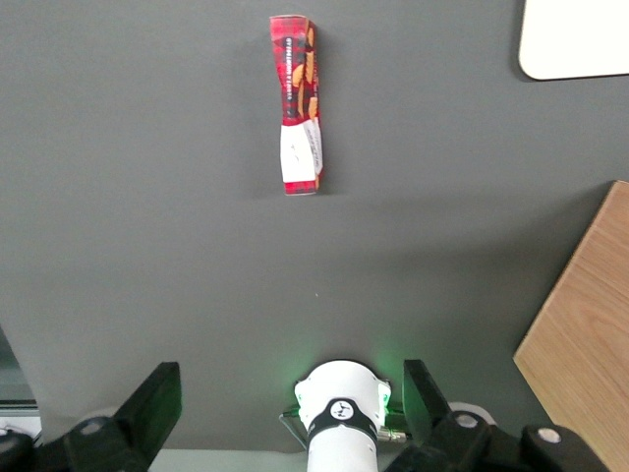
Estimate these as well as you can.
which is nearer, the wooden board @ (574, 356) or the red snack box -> Looking at the wooden board @ (574, 356) and the red snack box, what sits nearer the lens is the red snack box.
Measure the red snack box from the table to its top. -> The red snack box rises 0.098 meters from the table.
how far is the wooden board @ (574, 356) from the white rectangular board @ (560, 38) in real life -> Taking depth into account, the white rectangular board @ (560, 38) and the wooden board @ (574, 356) are 0.442 meters apart.
